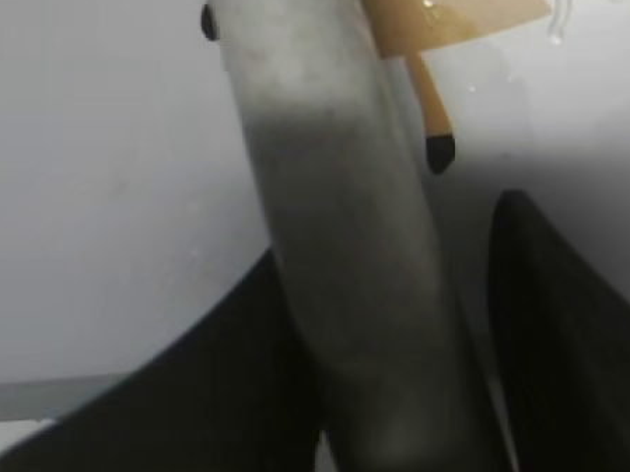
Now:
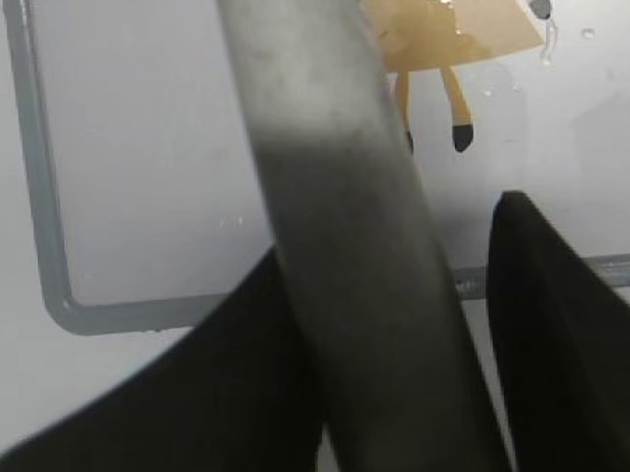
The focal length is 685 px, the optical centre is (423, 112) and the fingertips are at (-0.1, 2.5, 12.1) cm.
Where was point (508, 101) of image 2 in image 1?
[503, 99]
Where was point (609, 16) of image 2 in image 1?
out of view
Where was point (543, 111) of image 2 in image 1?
[555, 111]
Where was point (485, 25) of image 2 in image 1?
out of view
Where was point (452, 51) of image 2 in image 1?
[421, 30]
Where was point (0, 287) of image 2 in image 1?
out of view
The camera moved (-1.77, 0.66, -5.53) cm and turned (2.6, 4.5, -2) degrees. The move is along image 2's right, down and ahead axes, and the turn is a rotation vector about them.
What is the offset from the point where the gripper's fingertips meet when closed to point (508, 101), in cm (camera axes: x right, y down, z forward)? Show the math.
Same point in image 1: (503, 99)
Lens distortion: small
With the camera's turn undone = (503, 99) rotated by (-2.6, -4.5, 2) degrees = (449, 132)
Shift in x = 449 - 508 = -59 px
Pixels from centre = 449 - 423 = 26 px
Depth = (focal length · move right - pixels from centre · move ahead) / shift = (685 · (-1.77) - 26 · (-5.53)) / (-59) = (-1212.45 - (-143.78)) / (-59) = -1068.67 / (-59) = 18.1 cm
Right of the camera = (x - centre x) · depth / focal length = (508 - 423) · 18.1 / 685 = 2.2 cm
Down from the camera = (y - centre y) · depth / focal length = (101 - 112) · 18.1 / 685 = -0.3 cm
From the fingertips = (right, down, depth) - fingertips = (2.2, -0.3, 18.1) - (-0.1, 2.5, 12.1) = (2.3, -2.8, 6.0) cm
If I closed now, would that point be between the fingertips? no
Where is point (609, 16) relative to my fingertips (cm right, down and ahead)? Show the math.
Same point in image 1: out of view, so can't triangulate
Depth by eye ≈ 17.8 cm
Right of the camera = (x - centre x) · depth / focal length = (609 - 423) · 17.8 / 685 = 4.8 cm
Down from the camera = (y - centre y) · depth / focal length = (16 - 112) · 17.8 / 685 = -2.5 cm
From the fingertips = (right, down, depth) - fingertips = (4.8, -2.5, 17.8) - (-0.1, 2.5, 12.1) = (4.9, -5.0, 5.7) cm
If I closed now, would that point be between the fingertips? no
